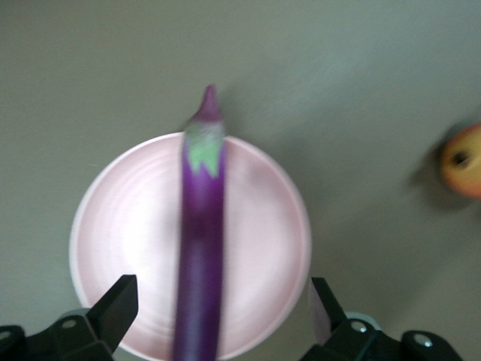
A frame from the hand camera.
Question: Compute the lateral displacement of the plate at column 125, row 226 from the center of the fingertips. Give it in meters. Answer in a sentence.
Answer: The left/right displacement of the plate relative to the tool tip is 0.093 m left.

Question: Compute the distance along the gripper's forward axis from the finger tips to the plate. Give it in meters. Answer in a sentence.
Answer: Along the tool axis, the plate sits beyond the tool tip by 0.093 m.

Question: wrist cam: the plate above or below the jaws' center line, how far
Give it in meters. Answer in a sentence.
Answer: In the gripper's own frame, the plate's up/down displacement from the approach line is 0.017 m up.

